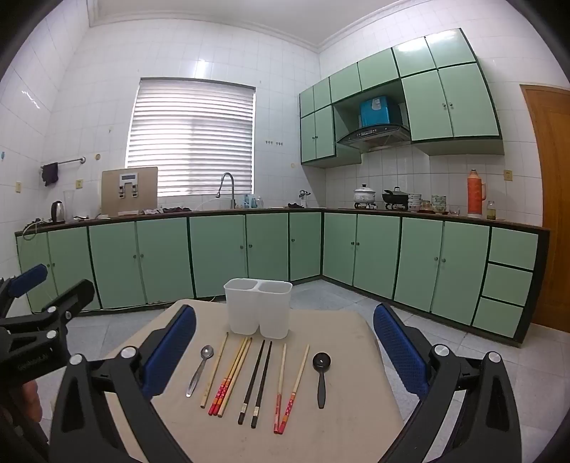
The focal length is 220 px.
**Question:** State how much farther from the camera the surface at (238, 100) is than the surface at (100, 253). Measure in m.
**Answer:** 0.9

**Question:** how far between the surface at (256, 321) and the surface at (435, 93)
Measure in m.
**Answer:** 1.9

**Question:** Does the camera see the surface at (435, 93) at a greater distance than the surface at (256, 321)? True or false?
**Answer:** true

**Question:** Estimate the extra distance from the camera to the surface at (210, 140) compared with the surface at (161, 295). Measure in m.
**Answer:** 0.5

